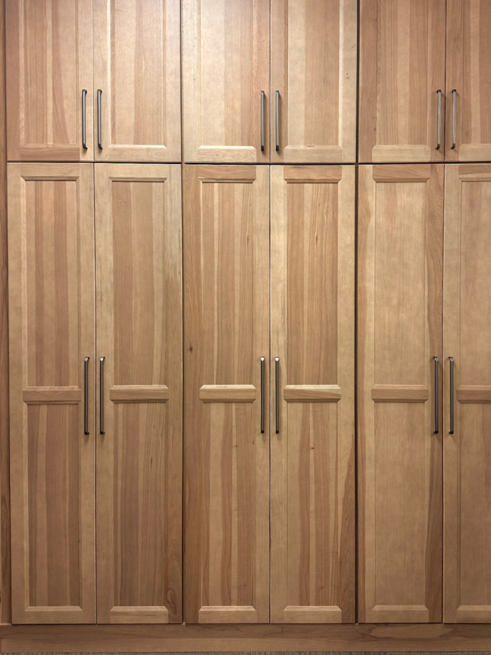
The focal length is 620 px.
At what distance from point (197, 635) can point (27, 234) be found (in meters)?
1.73

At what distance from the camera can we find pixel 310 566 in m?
2.50

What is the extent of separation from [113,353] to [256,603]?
3.74 ft

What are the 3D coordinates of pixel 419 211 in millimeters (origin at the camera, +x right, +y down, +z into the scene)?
(690, -461, 2426)

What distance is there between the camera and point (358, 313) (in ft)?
8.06

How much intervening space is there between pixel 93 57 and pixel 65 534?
188cm

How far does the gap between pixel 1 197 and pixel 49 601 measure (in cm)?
161

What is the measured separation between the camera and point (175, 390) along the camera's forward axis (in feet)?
8.21

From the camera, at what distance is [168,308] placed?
8.17ft

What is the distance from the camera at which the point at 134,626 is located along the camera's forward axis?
2546 mm

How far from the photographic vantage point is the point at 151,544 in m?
2.53

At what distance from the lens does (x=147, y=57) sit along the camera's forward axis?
96.3 inches

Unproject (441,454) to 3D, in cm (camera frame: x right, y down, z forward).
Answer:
(78, 50, 246)

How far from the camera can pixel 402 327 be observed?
2.46 m

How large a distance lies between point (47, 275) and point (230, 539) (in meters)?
1.27

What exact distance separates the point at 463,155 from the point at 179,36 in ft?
3.96

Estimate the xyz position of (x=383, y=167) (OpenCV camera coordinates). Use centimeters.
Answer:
(55, -63, 242)

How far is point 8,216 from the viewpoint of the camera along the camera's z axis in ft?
8.24
